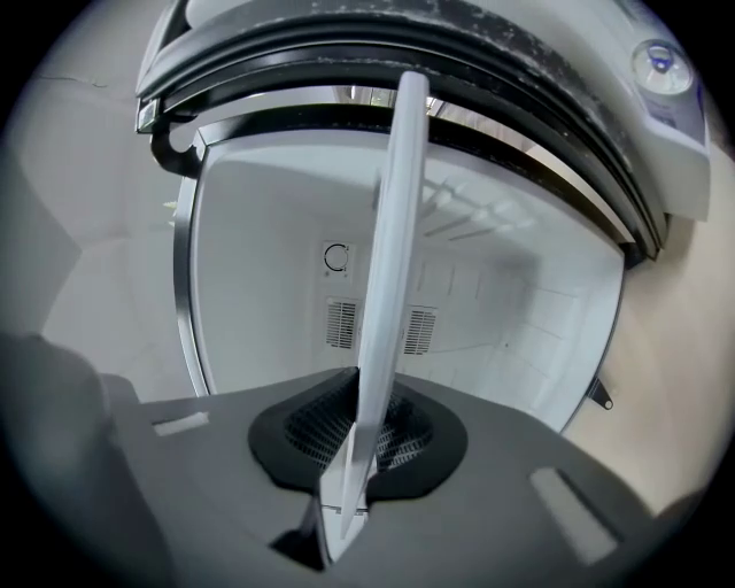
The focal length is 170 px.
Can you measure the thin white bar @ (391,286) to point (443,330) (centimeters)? around 29.8 centimeters
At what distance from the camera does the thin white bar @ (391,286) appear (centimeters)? around 6.3 centimeters
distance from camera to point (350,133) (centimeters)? around 6.9 centimeters
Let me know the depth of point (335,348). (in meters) around 0.324 meters
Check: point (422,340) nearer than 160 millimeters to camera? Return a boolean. false
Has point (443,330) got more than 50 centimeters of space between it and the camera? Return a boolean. false
